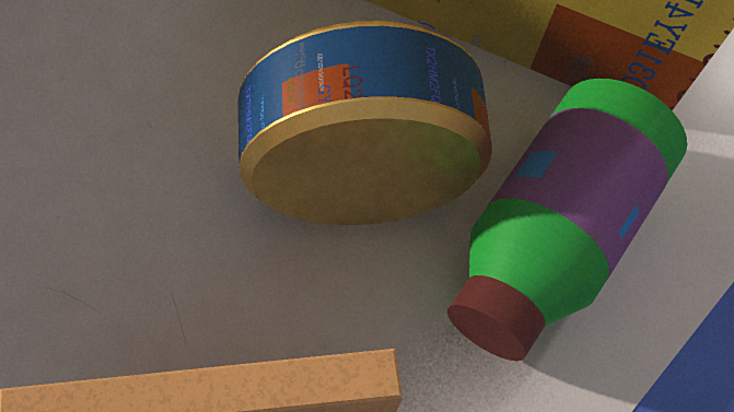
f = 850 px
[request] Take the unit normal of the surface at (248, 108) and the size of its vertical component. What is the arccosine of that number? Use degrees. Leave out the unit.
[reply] 64
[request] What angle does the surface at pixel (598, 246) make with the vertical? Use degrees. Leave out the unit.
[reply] 52
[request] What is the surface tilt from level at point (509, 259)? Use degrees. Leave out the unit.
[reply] 36
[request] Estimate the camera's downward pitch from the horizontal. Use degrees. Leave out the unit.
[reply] 64
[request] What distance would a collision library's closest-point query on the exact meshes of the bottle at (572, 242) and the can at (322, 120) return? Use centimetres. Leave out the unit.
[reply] 0.8
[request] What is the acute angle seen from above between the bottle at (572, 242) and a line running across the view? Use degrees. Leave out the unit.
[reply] 56
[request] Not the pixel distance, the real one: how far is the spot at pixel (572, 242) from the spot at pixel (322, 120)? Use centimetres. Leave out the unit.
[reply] 9.1
